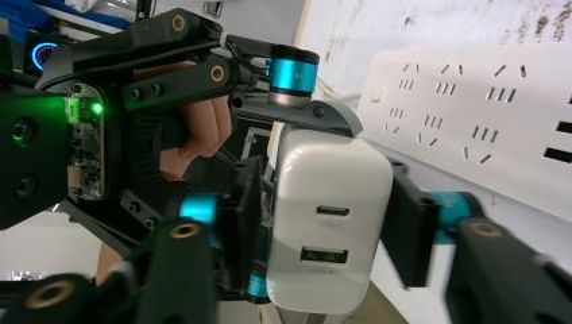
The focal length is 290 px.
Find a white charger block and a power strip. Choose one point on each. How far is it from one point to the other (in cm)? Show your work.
White charger block: pixel (335, 173), depth ≈ 5.8 cm
Power strip: pixel (467, 108), depth ≈ 19.5 cm
Offset across the image ≈ 11.8 cm
Depth offset = 19.5 − 5.8 = 13.7 cm
Total distance = √(offset across the image² + depth offset²) = √(11.8² + 13.7²) = 18.1 cm
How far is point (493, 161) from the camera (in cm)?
17.5
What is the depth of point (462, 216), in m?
0.086
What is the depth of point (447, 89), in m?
0.213
